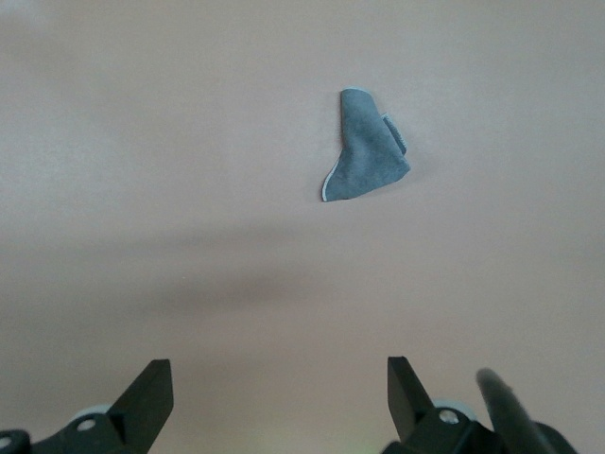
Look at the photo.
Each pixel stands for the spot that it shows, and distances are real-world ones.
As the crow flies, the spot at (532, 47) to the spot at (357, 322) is 52 centimetres.
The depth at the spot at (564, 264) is 62 centimetres.
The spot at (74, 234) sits 62 centimetres from the camera.
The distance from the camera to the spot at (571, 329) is 63 centimetres.
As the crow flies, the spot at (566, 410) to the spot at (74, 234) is 93 centimetres.
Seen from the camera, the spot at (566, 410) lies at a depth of 66 centimetres.
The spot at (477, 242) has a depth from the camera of 61 centimetres.
